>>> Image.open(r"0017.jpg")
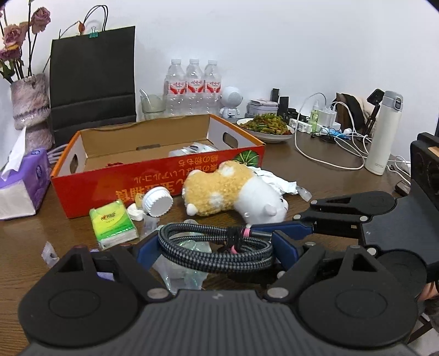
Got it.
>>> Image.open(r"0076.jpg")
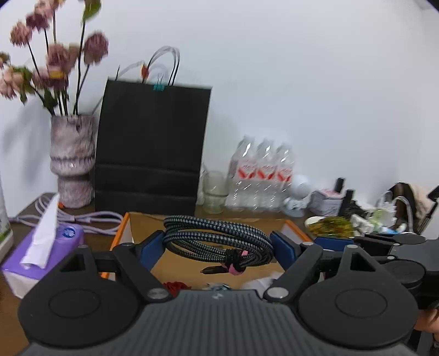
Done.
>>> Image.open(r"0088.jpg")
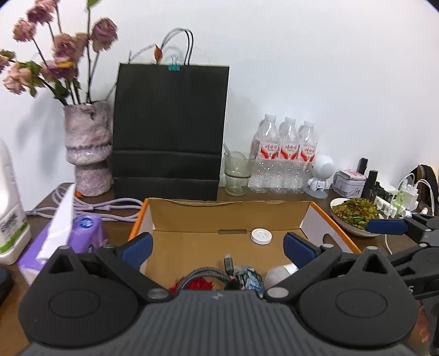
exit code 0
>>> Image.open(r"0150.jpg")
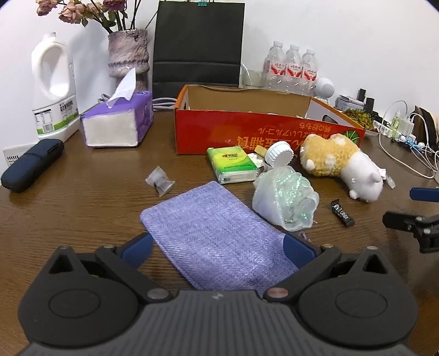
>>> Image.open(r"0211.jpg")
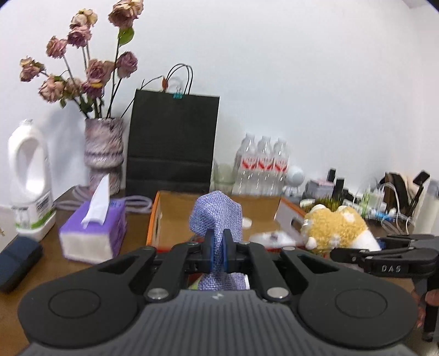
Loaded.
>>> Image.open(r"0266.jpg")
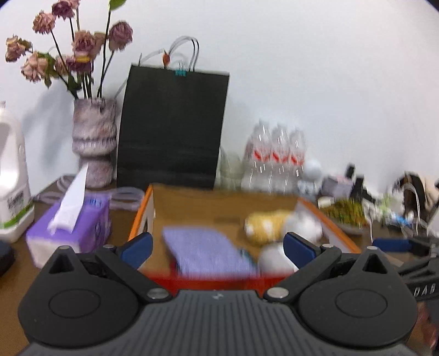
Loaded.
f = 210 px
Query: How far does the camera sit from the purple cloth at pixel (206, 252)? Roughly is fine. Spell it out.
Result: twenty-six centimetres
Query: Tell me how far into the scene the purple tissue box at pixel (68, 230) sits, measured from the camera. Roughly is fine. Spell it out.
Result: twenty-one centimetres
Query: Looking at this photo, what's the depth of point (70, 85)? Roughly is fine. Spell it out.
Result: thirty-seven centimetres
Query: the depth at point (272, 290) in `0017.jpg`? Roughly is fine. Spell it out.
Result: six centimetres
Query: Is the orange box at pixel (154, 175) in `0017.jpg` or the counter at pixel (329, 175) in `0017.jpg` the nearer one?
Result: the orange box
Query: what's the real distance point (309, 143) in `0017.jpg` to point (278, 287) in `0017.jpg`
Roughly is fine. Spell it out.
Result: sixty-three centimetres
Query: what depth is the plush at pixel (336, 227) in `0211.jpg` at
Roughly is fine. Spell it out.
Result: twenty-two centimetres
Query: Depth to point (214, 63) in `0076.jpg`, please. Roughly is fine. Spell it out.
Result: fifty-one centimetres
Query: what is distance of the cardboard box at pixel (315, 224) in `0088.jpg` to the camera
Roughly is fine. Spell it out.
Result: thirty-eight centimetres
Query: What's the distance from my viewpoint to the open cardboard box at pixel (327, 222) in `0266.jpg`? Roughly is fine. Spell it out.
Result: thirty-five centimetres
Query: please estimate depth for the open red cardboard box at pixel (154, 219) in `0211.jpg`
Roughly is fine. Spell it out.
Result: thirty-five centimetres
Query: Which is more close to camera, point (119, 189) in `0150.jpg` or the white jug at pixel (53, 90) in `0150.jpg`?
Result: point (119, 189) in `0150.jpg`
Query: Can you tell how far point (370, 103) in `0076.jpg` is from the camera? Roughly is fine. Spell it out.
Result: sixty-five centimetres
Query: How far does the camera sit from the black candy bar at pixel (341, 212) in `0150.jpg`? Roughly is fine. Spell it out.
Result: twenty-one centimetres
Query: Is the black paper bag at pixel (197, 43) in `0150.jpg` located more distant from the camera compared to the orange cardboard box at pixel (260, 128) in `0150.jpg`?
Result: yes
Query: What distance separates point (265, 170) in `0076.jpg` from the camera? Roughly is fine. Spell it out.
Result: fifty-nine centimetres
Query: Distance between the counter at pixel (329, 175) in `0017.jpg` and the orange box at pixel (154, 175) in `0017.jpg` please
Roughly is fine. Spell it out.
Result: thirty-seven centimetres
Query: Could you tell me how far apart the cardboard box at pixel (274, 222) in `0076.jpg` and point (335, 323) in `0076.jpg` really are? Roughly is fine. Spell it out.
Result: forty centimetres
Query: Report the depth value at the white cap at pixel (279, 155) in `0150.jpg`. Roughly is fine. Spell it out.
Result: twenty-seven centimetres
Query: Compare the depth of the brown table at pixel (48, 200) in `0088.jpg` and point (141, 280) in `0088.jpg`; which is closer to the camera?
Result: point (141, 280) in `0088.jpg`
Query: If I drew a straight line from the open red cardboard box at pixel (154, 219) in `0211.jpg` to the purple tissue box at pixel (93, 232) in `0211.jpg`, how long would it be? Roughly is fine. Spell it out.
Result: eleven centimetres
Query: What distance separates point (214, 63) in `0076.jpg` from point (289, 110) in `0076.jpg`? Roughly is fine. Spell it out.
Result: twenty-eight centimetres
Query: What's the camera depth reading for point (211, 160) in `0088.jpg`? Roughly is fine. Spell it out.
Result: forty-seven centimetres
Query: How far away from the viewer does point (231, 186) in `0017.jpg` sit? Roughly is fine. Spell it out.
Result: twenty-six centimetres
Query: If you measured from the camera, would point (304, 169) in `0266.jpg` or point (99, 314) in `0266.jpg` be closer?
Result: point (99, 314) in `0266.jpg`
